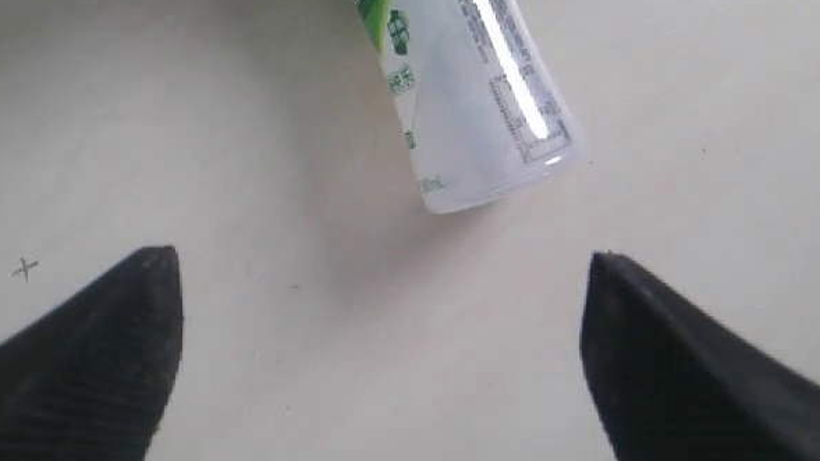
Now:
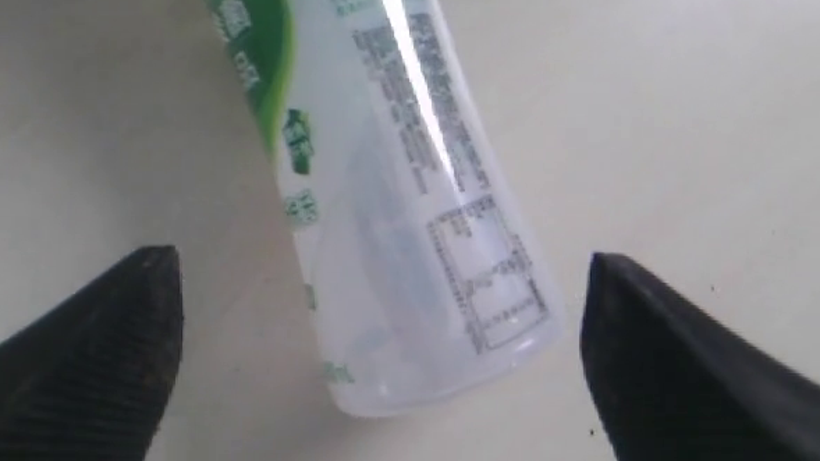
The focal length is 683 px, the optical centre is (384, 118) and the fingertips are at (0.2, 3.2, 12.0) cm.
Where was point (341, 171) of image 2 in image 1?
[428, 51]
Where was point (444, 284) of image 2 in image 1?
[501, 120]
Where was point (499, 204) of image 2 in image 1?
[537, 71]
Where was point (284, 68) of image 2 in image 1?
out of view
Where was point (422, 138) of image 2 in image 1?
[483, 26]
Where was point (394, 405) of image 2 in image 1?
[468, 200]
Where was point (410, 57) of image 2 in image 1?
out of view
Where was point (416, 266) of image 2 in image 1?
[482, 110]
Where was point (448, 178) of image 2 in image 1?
[502, 53]
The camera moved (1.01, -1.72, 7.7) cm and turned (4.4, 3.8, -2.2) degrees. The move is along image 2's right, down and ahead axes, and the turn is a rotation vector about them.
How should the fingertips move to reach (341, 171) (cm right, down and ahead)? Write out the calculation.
Match in image 1: (428, 51)
Lens distortion: small
Corrected for the turn = (428, 51) rotated by (-4.4, -3.8, 2.2) degrees = (384, 105)
Parallax in y = 105 - 171 = -66 px
Pixels from centre = 105 - 118 = -13 px
Depth = (focal length × move down - pixels from centre × move ahead) / parallax = (683 × (-1.72) - (-13) × 7.7) / (-66) = (-1174.76 - (-100.1)) / (-66) = -1074.66 / (-66) = 16.3 cm
Right of the camera = (x - centre x) × depth / focal length = (341 - 384) × 16.3 / 683 = -1.0 cm
Down from the camera = (y - centre y) × depth / focal length = (171 - 118) × 16.3 / 683 = 1.3 cm
From the fingertips = (right, down, depth) - fingertips = (-1.0, 1.3, 16.3) - (0.2, 3.2, 12.0) = (-1.2, -1.9, 4.3) cm
Would the fingertips close on that exact spot? no
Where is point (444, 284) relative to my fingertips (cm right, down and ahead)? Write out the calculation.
Match in image 1: (501, 120)
Lens distortion: small
Corrected for the turn = (501, 120) rotated by (-4.4, -3.8, 2.2) degrees = (454, 176)
Parallax in y = 176 - 284 = -108 px
Pixels from centre = 176 - 118 = 58 px
Depth = (focal length × move down - pixels from centre × move ahead) / parallax = (683 × (-1.72) - 58 × 7.7) / (-108) = (-1174.76 - 446.6) / (-108) = -1621.36 / (-108) = 15.0 cm
Right of the camera = (x - centre x) × depth / focal length = (444 - 384) × 15.0 / 683 = 1.3 cm
Down from the camera = (y - centre y) × depth / focal length = (284 - 118) × 15.0 / 683 = 3.6 cm
From the fingertips = (right, down, depth) - fingertips = (1.3, 3.6, 15.0) - (0.2, 3.2, 12.0) = (1.1, 0.4, 3.0) cm
Would the fingertips close on that exact spot? no
